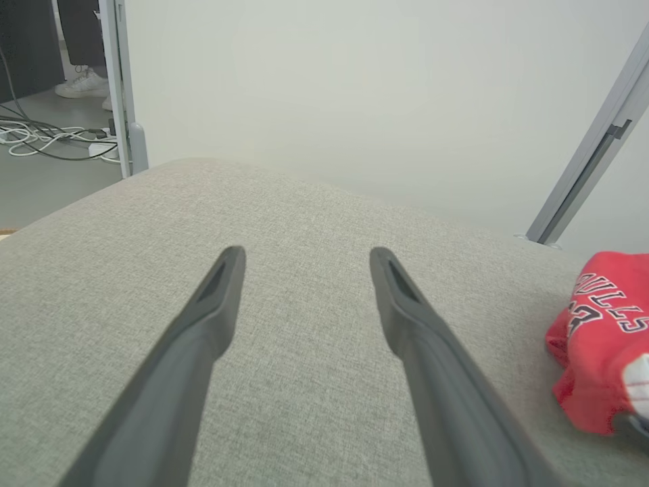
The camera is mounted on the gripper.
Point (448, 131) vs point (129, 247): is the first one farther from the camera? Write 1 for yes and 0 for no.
1
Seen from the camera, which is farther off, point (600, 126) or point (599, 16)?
Point (600, 126).
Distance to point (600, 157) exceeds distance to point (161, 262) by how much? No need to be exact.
13 inches.
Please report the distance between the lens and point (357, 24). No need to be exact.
23 inches.
